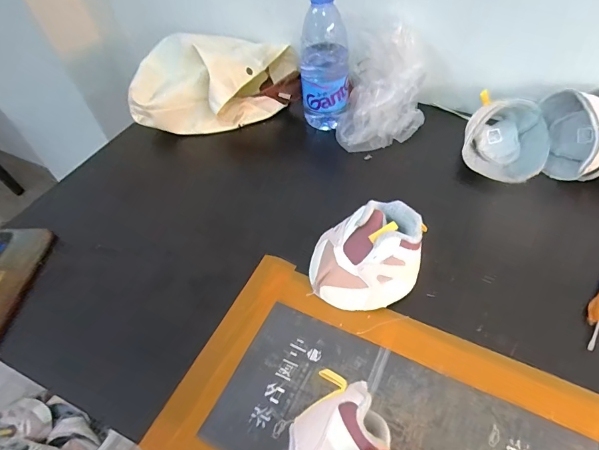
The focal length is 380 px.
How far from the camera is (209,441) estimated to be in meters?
0.339

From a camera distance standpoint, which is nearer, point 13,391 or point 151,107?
point 151,107

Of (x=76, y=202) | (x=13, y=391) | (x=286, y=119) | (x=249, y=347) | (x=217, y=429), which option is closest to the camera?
(x=217, y=429)

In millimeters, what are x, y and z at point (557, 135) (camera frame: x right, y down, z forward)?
(366, -127, 505)

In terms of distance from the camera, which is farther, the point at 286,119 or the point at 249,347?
the point at 286,119

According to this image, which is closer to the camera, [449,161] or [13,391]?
[449,161]

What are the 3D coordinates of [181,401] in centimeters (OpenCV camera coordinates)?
(-10.8, 16.4, 36.1)

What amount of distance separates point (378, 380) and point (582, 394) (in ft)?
0.597

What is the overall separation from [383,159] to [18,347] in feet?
1.627

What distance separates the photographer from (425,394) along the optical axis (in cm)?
33.7

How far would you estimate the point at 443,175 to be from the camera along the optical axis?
538 mm

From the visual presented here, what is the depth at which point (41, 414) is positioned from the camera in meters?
0.984

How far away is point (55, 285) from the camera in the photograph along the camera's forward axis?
1.553ft

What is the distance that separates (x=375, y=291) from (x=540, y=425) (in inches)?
7.20

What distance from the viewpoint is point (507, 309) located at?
0.381 metres

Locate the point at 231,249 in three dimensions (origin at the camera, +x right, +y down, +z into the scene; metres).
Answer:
(-0.087, 0.032, 0.499)

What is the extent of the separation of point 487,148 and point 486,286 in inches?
8.75

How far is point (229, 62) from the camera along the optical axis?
0.598m

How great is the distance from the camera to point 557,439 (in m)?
0.302

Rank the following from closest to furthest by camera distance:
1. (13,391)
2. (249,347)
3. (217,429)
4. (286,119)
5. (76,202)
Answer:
(217,429), (249,347), (76,202), (286,119), (13,391)

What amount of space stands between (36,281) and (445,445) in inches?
18.80

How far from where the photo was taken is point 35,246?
49.1cm

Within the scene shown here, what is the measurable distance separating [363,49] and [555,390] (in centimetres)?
51.2
